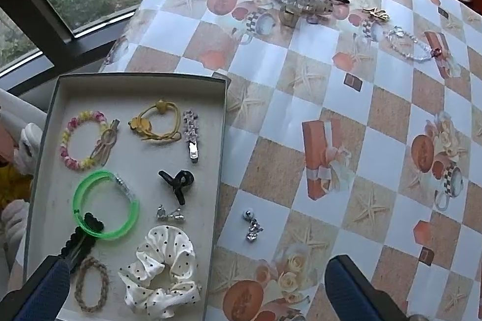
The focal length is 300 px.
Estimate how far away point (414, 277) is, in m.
0.294
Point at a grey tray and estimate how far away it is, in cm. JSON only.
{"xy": [41, 191], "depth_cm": 33.4}
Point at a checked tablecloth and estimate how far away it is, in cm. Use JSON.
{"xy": [377, 142], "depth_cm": 33.3}
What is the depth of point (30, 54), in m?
0.894
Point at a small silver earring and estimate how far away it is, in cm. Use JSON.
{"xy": [253, 225], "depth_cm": 32.7}
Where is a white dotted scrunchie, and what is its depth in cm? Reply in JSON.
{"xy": [162, 277], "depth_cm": 30.1}
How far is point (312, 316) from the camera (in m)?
0.300
